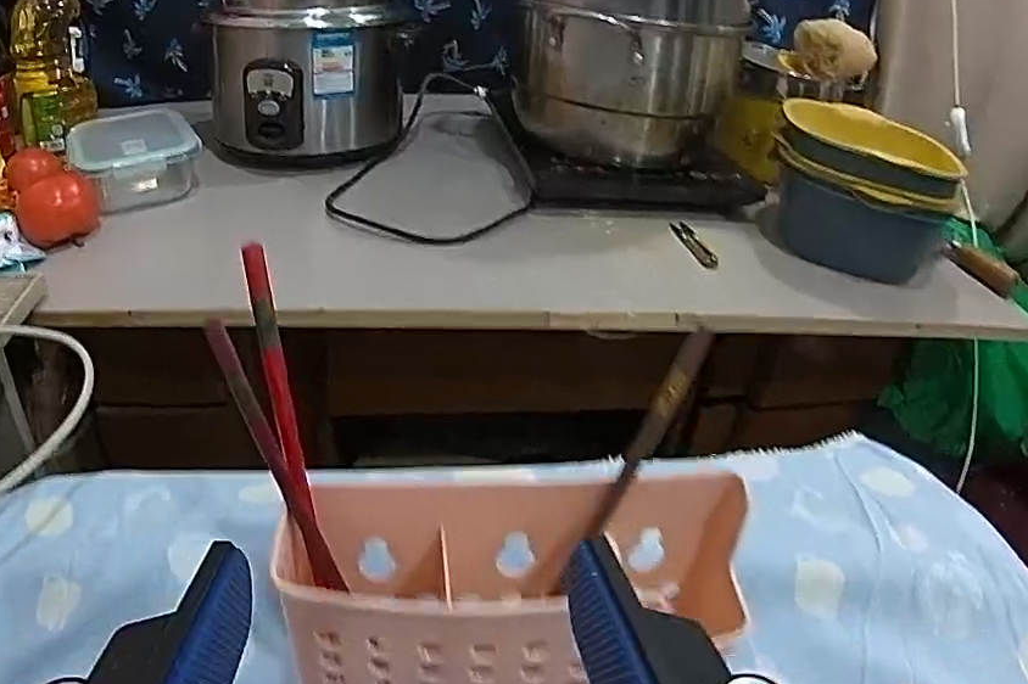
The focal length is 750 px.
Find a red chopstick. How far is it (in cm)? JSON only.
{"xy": [266, 295], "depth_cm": 27.4}
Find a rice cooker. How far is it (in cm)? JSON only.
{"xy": [306, 20], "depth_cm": 76.9}
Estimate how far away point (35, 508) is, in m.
0.449
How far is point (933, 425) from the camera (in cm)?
81.5
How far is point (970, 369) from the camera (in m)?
0.763
